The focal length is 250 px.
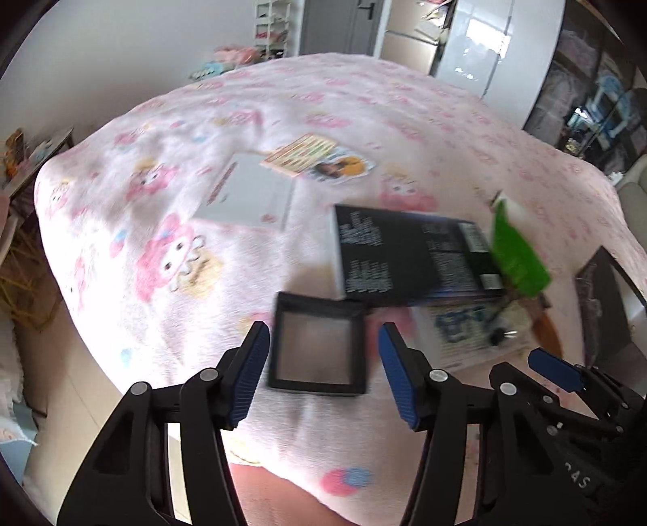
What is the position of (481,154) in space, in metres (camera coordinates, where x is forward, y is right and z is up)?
(0.473, 0.390, 0.267)

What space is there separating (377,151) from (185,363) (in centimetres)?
36.4

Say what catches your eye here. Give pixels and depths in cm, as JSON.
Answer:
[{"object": "small black tray", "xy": [320, 344], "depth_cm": 17.3}]

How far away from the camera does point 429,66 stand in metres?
1.33

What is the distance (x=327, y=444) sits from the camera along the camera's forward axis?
0.435 feet

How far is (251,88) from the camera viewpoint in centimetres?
52.4

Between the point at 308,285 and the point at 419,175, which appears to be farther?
the point at 419,175

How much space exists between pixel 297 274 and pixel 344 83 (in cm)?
67.8

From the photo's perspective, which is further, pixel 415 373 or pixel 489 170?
pixel 489 170

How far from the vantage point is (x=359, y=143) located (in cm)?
35.3

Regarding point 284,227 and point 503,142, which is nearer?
point 284,227

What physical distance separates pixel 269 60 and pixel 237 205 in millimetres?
2375

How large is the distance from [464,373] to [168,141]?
517 mm

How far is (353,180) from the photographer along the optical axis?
286 mm

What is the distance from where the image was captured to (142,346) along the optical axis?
0.15 metres

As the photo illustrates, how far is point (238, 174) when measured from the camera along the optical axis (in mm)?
262

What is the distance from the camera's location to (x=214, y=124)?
14.29 inches

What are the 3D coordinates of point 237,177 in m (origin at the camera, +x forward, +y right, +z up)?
(0.259, -0.096, 0.097)
